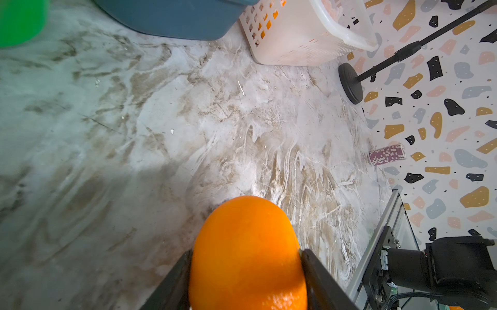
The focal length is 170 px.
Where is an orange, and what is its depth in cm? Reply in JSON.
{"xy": [246, 271], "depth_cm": 7.9}
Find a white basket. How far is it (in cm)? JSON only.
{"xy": [294, 32], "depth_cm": 19.0}
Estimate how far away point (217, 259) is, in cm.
8.5
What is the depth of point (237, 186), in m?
0.180
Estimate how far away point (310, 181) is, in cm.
26.8
